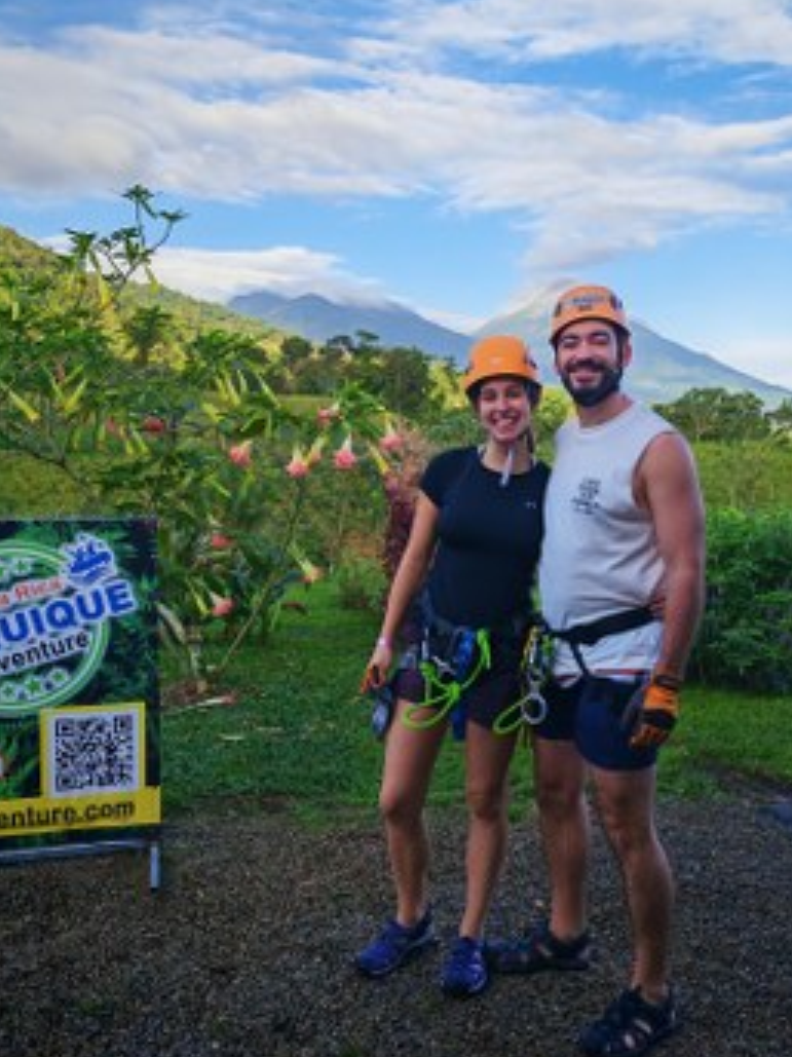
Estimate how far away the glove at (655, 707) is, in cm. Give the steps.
Edges: (653, 675), (653, 747)
Real size across the view ~ 17.8 cm
Size in pixels = 747 - 675 = 72 px
Focal length ~ 1020 px
Depth = focal length * real size / size in pixels = 1020 * 17.8 / 72 = 252.2 cm
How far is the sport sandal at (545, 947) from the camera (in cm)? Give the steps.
Edges: (485, 953), (590, 942)
Real size across the view ~ 29.8 cm
Size in pixels = sqrt((590 - 485)**2 + (953 - 942)**2) = 106 px
Depth = focal length * real size / size in pixels = 1020 * 29.8 / 106 = 286.8 cm
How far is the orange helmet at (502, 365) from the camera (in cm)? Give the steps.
Edges: (463, 381), (541, 381)
Real size across the view ~ 20.0 cm
Size in pixels = 541 - 463 = 78 px
Depth = focal length * real size / size in pixels = 1020 * 20.0 / 78 = 261.5 cm
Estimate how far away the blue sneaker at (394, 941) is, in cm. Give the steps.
Edges: (355, 970), (432, 919)
Real size across the view ~ 26.2 cm
Size in pixels = sqrt((432 - 355)**2 + (970 - 919)**2) = 92 px
Depth = focal length * real size / size in pixels = 1020 * 26.2 / 92 = 290.5 cm
